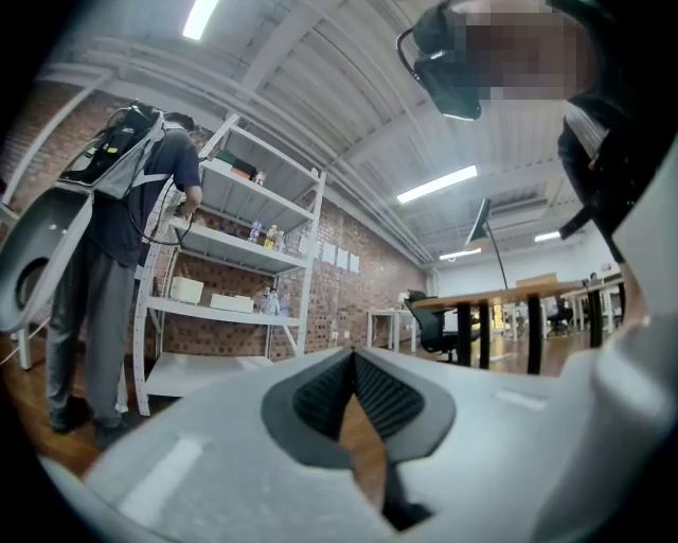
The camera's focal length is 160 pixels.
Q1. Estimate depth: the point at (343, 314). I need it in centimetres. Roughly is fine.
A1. Around 201 cm

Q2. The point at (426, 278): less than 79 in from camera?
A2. No

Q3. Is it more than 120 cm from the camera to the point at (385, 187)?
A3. Yes

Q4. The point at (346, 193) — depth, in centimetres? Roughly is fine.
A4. Around 233 cm

